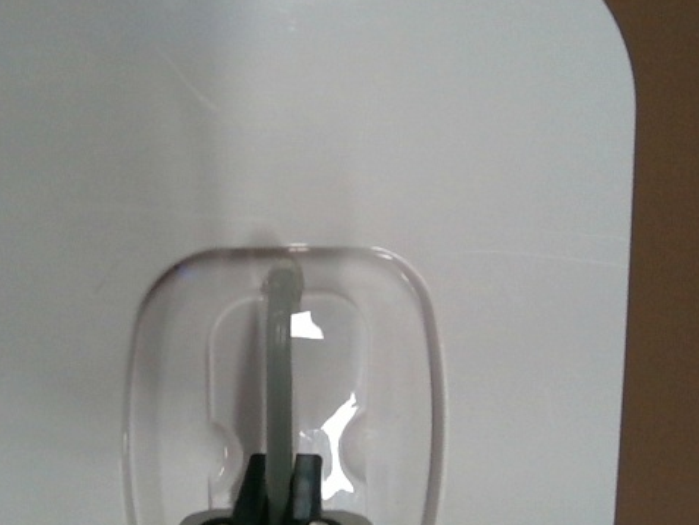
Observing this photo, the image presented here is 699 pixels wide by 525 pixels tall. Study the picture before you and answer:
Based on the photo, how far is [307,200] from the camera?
172mm

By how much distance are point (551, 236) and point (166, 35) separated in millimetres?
132

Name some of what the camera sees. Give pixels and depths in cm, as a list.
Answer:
- lid (66, 156): 15.5 cm
- thin handle bar (282, 354): 15.5 cm

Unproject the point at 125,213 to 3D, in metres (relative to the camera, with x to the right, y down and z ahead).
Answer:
(-0.064, -0.014, 0.161)

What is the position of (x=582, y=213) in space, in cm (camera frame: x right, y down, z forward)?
(7.7, -1.6, 19.2)

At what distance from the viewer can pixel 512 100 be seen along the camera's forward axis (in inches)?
7.12

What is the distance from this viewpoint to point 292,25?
16.3cm

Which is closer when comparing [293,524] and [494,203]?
[293,524]

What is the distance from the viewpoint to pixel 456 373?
0.186 m

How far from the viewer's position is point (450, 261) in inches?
7.24

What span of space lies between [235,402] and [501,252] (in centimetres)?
9.7

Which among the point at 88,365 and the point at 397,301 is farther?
the point at 397,301

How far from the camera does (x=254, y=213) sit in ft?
0.553

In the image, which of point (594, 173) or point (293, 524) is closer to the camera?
point (293, 524)

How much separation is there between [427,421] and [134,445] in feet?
0.304

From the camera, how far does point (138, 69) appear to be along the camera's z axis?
0.156 metres

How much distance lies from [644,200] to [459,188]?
24.8 centimetres

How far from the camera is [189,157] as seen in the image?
163mm
